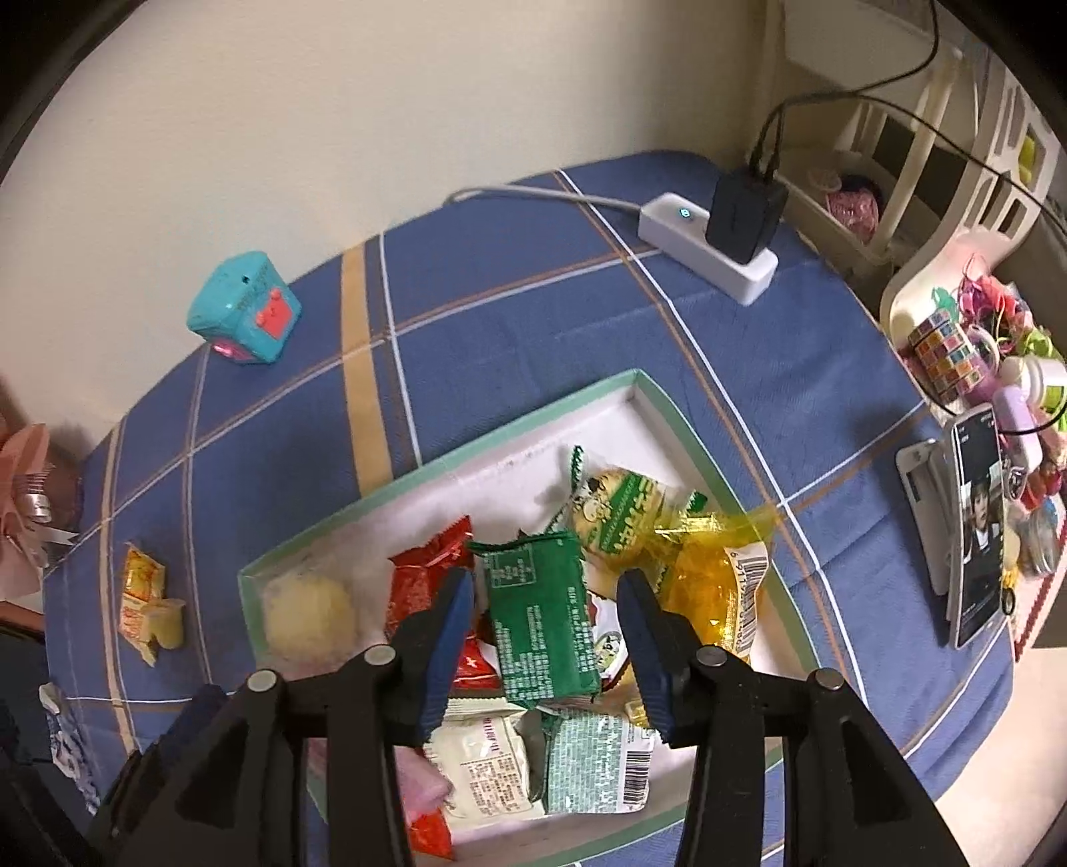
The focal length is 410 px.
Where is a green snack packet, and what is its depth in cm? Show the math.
Location: (535, 585)
Edge pixels: (493, 625), (586, 609)
Apparent span = √((586 - 493)² + (625 - 609)²) = 94 px
Real span ≈ 4.0 cm
Depth = focal length · real span / apparent span = 410 · 4.0 / 94 = 17.4 cm
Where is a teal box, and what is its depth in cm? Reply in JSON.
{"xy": [246, 311], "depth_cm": 25.6}
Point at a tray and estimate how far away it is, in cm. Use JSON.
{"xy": [505, 479], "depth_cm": 24.3}
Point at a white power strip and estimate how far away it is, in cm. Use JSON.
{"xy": [672, 224], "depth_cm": 27.3}
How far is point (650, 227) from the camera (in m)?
0.29
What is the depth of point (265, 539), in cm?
25.0
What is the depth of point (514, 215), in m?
0.33
